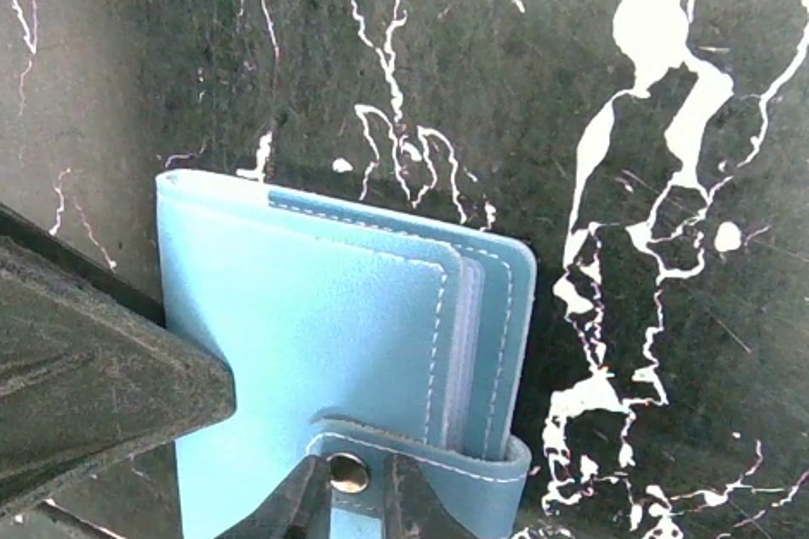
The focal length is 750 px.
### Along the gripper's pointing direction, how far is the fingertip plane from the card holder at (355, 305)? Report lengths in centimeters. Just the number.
1.9

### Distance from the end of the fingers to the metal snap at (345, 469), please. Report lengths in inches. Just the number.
0.3

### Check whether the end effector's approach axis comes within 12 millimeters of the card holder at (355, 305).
no

